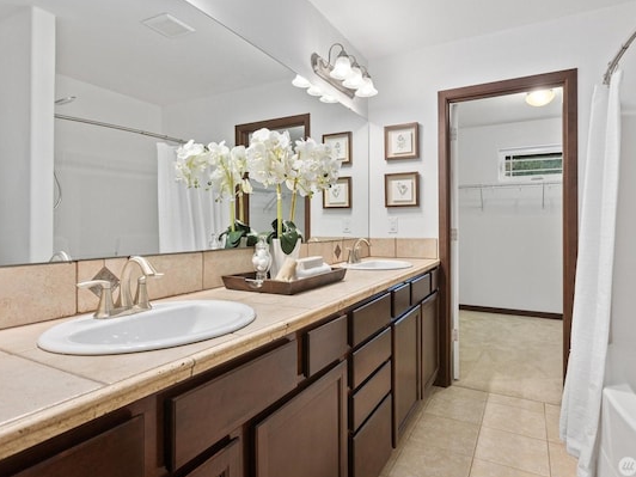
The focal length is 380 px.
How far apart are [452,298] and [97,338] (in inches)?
90.8

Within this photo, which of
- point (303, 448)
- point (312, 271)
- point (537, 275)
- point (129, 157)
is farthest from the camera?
point (537, 275)

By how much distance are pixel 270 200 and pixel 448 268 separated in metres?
1.46

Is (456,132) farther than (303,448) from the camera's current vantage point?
Yes

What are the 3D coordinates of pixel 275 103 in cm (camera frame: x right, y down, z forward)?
(-21, -67, 188)

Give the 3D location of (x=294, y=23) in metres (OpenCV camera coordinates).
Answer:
(-0.12, -1.16, 2.02)

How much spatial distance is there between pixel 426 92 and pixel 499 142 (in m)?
2.12

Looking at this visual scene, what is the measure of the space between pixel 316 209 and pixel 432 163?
0.96m

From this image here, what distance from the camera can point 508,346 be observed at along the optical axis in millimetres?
3288

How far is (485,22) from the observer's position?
7.54ft

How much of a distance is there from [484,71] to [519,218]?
2.28 meters

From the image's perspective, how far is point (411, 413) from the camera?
1.93 meters

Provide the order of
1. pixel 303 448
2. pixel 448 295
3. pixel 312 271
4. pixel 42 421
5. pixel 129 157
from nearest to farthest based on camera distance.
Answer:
pixel 42 421 → pixel 303 448 → pixel 129 157 → pixel 312 271 → pixel 448 295

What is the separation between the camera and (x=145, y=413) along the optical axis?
2.00 feet

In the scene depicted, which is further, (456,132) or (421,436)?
(456,132)

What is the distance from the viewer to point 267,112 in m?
1.80

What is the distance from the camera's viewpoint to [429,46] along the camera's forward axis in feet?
8.55

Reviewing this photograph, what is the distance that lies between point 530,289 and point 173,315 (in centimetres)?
418

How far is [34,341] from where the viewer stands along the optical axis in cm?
79

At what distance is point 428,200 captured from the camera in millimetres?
2633

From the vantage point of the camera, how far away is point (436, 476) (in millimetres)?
1625

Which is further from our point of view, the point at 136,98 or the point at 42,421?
the point at 136,98

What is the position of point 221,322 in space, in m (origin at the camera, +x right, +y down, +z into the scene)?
(-0.26, 0.22, 1.03)
